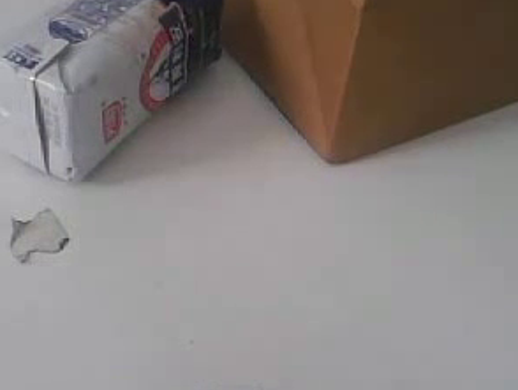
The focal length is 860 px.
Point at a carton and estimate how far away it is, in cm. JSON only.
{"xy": [101, 78], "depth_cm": 30.7}
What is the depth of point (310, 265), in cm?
30.9
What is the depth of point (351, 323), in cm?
29.1
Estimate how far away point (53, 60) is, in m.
0.30
